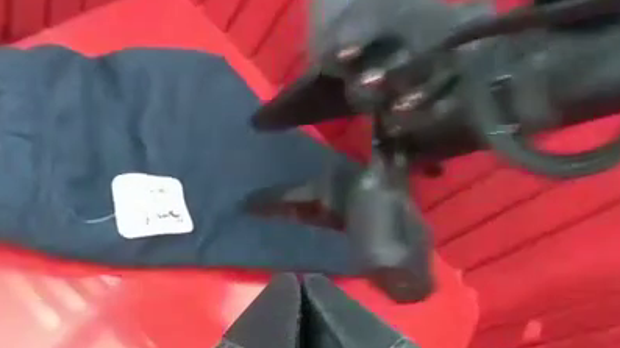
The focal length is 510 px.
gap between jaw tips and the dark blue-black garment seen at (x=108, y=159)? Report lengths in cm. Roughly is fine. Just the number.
21

